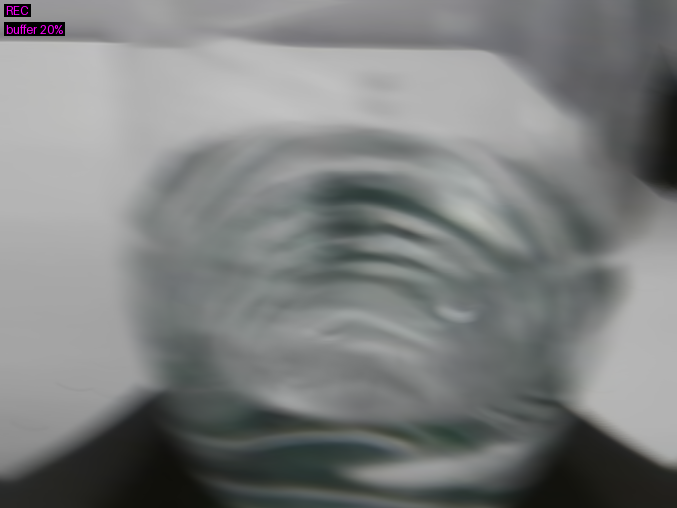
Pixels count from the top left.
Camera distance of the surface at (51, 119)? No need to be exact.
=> 13 inches
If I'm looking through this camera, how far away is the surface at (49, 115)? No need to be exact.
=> 13 inches
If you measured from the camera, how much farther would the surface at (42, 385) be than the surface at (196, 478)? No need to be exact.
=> 3 inches
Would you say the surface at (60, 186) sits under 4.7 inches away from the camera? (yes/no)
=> no
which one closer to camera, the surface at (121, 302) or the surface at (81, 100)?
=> the surface at (121, 302)
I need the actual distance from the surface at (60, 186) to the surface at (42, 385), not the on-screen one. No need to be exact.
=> 5 inches
